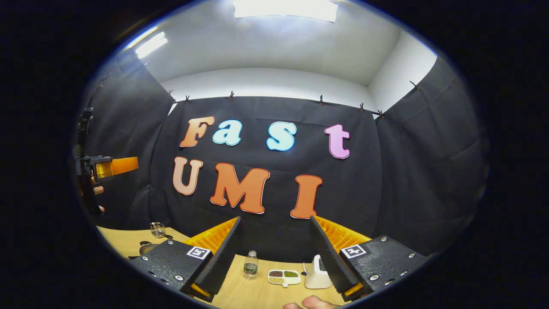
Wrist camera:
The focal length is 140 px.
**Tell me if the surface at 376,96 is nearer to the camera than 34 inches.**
No.

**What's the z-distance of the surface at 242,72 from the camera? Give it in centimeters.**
Depth: 236.3 centimeters.

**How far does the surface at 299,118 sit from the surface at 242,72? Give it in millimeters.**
Best guess: 2420 millimeters.

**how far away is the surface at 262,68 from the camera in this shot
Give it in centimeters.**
The depth is 240.1 centimeters.

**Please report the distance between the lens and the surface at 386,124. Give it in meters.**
That's 0.794 meters.

